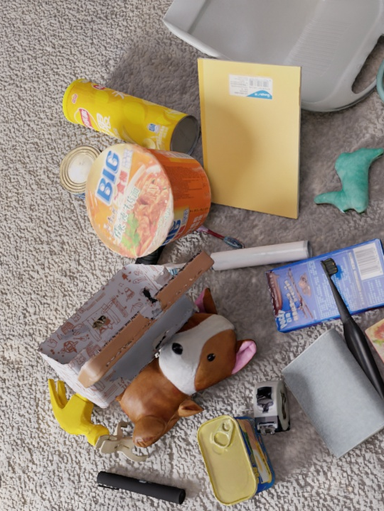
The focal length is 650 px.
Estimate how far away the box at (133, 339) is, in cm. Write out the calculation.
Edge pixels: (68, 387), (203, 252)
Real size across the view ≈ 22.4 cm
Apparent size = √((203 − 68)² + (387 − 252)²) = 191 px
Distance from the camera = focal length × real size ÷ apparent size = 650 × 22.4 ÷ 191 = 76.2 cm
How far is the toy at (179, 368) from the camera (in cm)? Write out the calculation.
Edge pixels: (234, 328), (132, 435)
Real size across the view ≈ 19.4 cm
Apparent size = √((234 − 132)² + (435 − 328)²) = 148 px
Distance from the camera = focal length × real size ÷ apparent size = 650 × 19.4 ÷ 148 = 85.2 cm
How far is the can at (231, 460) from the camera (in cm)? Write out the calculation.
Edge pixels: (220, 416), (249, 498)
Real size across the view ≈ 11.0 cm
Apparent size = √((249 − 220)² + (498 − 416)²) = 87 px
Distance from the camera = focal length × real size ÷ apparent size = 650 × 11.0 ÷ 87 = 82.2 cm
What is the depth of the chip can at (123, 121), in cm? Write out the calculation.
Edge pixels: (63, 95), (198, 140)
Real size across the view ≈ 21.6 cm
Apparent size = √((198 − 63)² + (140 − 95)²) = 142 px
Distance from the camera = focal length × real size ÷ apparent size = 650 × 21.6 ÷ 142 = 98.9 cm
